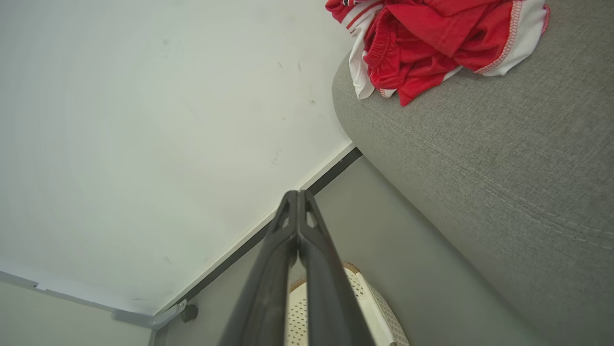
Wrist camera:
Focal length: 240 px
nearer to lens (pixel (431, 278) / pixel (476, 79)) = pixel (476, 79)
nearer to lens (pixel (243, 151) / pixel (533, 235)) = pixel (533, 235)
nearer to lens (pixel (537, 80) / pixel (103, 105)) = pixel (537, 80)
3D distance between pixel (103, 105) and pixel (533, 235) (inches) = 30.6
3D distance between pixel (243, 151) and pixel (476, 79) (inches) = 22.5
pixel (409, 249) range from camera (inches) = 20.5
